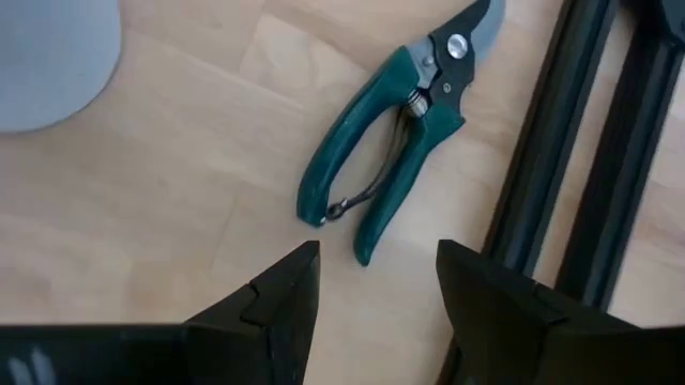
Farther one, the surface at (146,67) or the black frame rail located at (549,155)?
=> black frame rail located at (549,155)
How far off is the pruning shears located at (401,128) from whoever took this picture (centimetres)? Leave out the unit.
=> 18.1
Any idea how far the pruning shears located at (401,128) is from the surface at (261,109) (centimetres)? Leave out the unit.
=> 7.2
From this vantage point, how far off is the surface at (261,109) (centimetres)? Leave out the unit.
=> 16.9
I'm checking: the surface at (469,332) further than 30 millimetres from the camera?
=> Yes
